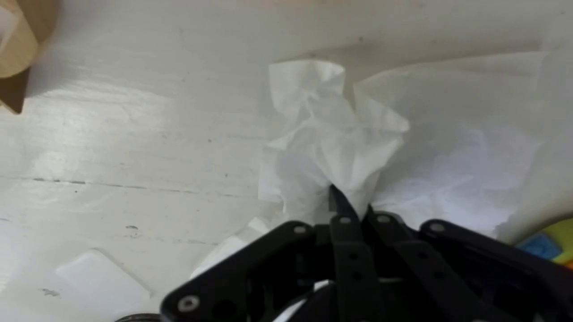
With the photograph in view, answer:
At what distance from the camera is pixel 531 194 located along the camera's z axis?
16.7cm

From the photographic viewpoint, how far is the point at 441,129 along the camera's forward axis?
0.494 ft

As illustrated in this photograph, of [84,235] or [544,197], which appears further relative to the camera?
[84,235]

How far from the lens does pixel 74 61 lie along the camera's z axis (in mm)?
143

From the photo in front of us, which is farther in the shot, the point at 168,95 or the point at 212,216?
the point at 212,216

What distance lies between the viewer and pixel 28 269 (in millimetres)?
220

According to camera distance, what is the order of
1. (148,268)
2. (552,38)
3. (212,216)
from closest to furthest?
(552,38) < (212,216) < (148,268)

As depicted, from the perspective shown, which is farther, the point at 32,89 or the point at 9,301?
the point at 9,301

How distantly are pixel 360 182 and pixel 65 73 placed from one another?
13.9 centimetres

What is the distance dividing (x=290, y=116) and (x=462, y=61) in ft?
0.244

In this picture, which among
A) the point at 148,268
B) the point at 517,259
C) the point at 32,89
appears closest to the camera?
the point at 517,259

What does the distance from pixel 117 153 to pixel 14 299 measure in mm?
170

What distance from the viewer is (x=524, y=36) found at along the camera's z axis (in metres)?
0.128

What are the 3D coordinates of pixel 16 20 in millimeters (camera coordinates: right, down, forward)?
(-93, -49, 113)

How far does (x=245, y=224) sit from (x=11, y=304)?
0.199 m

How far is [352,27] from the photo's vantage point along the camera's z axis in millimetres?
130

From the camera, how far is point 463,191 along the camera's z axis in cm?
16.7

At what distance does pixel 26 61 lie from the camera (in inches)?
4.70

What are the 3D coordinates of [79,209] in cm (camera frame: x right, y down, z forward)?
(-12.0, 2.7, 18.9)

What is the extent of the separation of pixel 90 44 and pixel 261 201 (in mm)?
107

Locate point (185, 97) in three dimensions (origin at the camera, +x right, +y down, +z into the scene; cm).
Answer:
(-4.7, -3.0, 14.9)

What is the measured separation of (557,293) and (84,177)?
0.669 feet

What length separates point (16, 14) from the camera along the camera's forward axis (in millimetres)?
112
